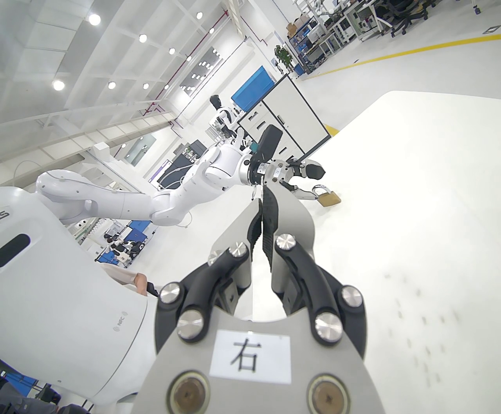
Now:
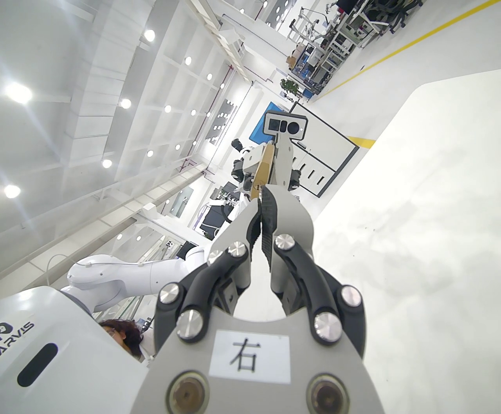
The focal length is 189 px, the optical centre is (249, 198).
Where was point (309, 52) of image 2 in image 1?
[311, 26]
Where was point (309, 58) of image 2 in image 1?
[310, 33]
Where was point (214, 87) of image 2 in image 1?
[202, 29]
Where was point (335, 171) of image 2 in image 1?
[304, 153]
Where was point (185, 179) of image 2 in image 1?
[148, 125]
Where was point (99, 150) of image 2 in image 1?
[52, 68]
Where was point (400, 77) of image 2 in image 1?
[383, 81]
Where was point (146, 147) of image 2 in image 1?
[108, 77]
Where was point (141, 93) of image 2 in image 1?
[116, 11]
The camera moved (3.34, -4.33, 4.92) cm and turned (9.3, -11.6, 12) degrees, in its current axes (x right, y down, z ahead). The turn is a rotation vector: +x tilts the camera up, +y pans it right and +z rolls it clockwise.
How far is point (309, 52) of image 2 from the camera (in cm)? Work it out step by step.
In image 1: (311, 26)
Lens distortion: too large to triangulate
Estimated depth ≈ 492.7 cm
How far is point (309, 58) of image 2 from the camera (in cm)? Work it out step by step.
In image 1: (310, 33)
Lens distortion: too large to triangulate
Estimated depth ≈ 492.5 cm
